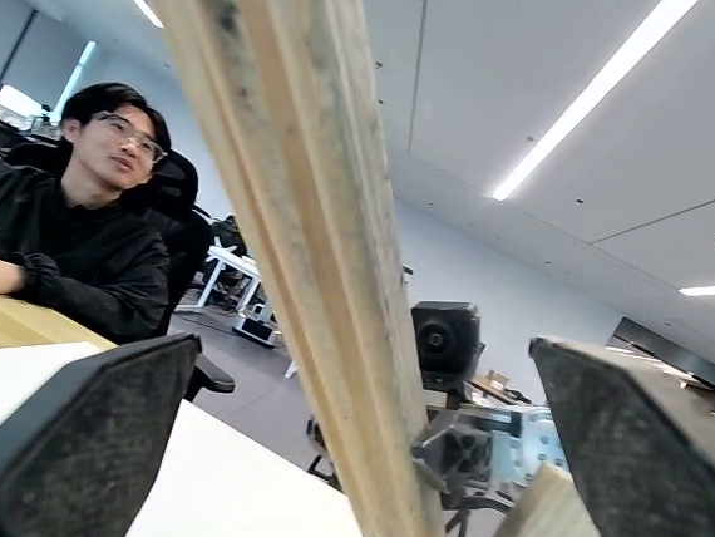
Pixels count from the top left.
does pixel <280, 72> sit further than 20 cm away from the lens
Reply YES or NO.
NO.

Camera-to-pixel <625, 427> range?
Approx. 6.1 cm.

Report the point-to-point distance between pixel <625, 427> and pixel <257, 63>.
Approx. 10.5 cm.

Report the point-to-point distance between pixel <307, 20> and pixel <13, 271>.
Approx. 79.7 cm.

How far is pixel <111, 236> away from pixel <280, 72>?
Approx. 93.6 cm.

